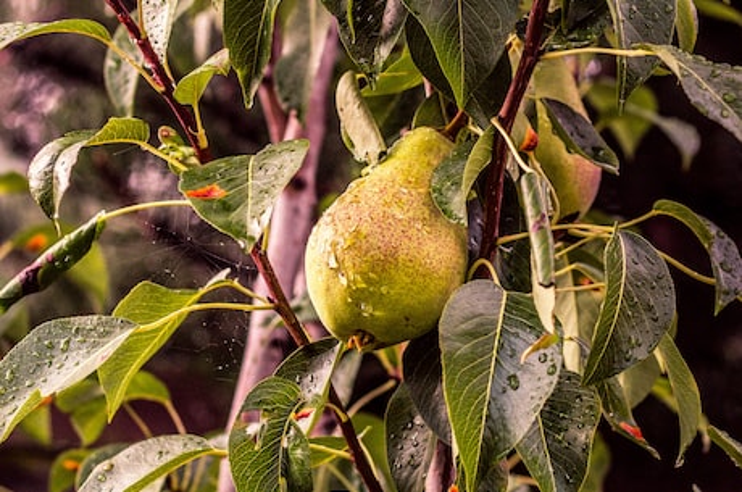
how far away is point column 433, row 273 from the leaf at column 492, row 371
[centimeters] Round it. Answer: Approx. 7 centimeters.
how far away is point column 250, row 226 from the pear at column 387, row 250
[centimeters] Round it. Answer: Approx. 7 centimeters.
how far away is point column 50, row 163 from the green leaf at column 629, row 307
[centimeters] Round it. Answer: Approx. 26 centimeters.
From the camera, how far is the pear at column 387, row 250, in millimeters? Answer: Approx. 685 millimeters.
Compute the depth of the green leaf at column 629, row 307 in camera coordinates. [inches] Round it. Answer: Approx. 27 inches.
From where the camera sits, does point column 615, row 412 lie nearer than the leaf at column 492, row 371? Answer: No.
